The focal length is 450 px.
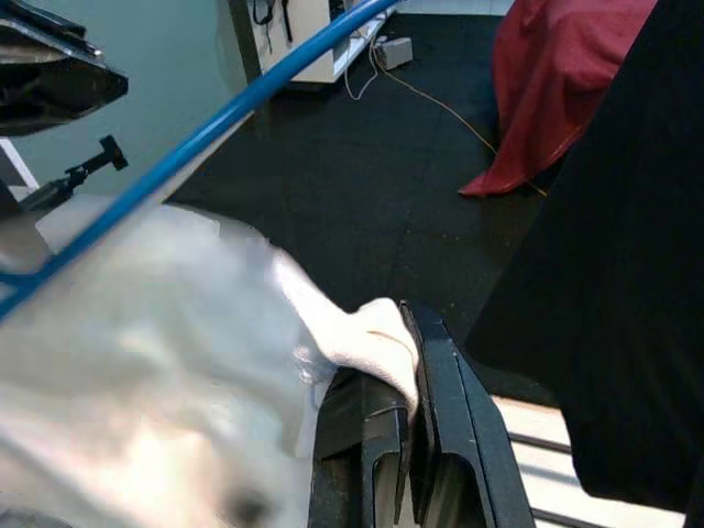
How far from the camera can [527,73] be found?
113.4 centimetres

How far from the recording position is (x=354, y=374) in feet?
0.260

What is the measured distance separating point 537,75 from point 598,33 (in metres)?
0.137

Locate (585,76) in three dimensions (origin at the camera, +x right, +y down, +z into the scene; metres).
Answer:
(0.485, -0.379, 0.916)

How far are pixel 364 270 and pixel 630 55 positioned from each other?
0.810 meters

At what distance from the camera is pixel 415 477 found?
2.79 inches

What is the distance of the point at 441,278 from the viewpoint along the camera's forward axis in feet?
3.235

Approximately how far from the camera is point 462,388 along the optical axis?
0.234 feet

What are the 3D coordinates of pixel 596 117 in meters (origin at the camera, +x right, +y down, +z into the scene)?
(0.149, -0.087, 0.269)

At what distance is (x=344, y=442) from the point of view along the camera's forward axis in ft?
0.221

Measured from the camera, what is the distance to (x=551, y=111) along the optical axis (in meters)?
0.987

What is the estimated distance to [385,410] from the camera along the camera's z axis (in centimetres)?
7.3

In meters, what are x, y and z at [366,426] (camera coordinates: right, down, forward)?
(0.002, 0.026, 0.070)

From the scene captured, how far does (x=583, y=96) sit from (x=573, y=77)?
1.80 inches

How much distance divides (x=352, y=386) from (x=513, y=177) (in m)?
1.138

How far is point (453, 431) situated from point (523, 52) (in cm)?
140.1

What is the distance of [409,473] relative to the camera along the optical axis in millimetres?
71
